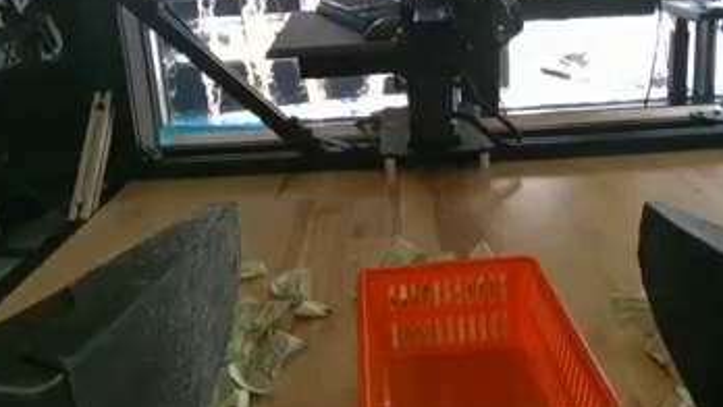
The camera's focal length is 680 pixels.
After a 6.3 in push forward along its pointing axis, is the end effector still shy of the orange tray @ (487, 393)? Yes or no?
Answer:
yes
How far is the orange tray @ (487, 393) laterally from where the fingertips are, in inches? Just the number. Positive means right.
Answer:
+1.9
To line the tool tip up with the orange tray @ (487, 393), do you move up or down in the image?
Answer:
down
